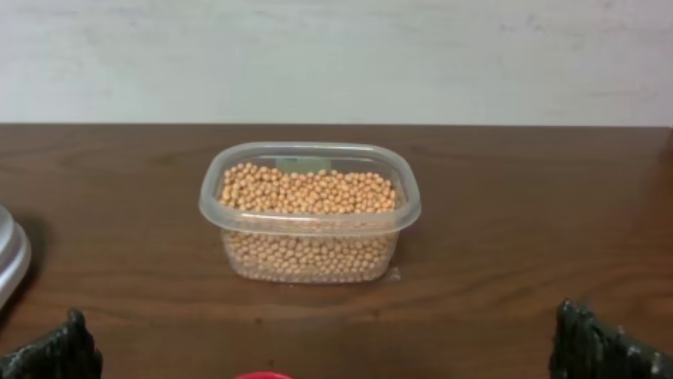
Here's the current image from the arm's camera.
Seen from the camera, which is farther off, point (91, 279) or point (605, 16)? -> point (605, 16)
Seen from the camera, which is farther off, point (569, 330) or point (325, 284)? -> point (325, 284)
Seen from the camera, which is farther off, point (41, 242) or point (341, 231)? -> point (41, 242)
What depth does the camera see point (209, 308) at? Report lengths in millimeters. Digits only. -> 321
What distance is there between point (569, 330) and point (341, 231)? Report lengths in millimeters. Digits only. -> 221
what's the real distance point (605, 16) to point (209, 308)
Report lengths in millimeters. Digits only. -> 578
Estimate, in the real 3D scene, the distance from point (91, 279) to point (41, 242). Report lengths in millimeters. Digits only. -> 73
